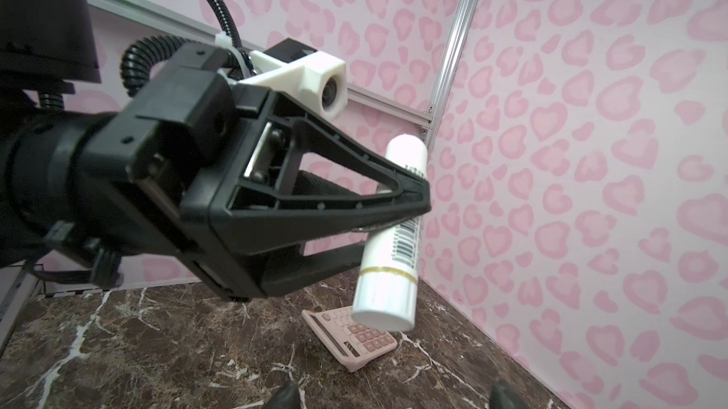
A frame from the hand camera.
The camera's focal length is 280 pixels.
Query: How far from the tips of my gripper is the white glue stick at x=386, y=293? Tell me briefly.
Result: Straight-line range from the fingertips to the white glue stick at x=386, y=293: 2.6 cm.
